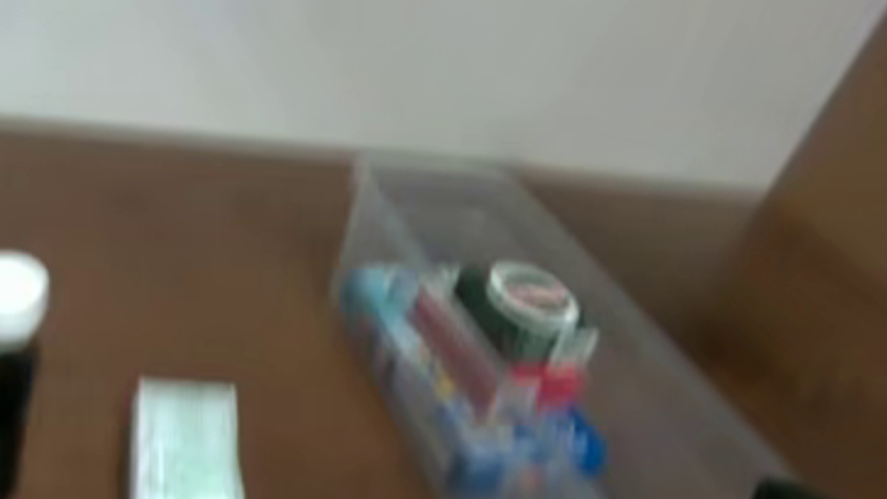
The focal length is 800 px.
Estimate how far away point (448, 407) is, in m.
0.407
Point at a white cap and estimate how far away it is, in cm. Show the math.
Pixel: (1, 289)
Edge pixels: (3, 250), (3, 348)
Size in pixels = 348 − 250 = 98 px
True size ≈ 3.8 cm
Depth = focal length × true size / size in pixels = 800 × 3.8 / 98 = 31.0 cm
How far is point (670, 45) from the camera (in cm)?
83.4
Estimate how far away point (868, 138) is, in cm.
95.8
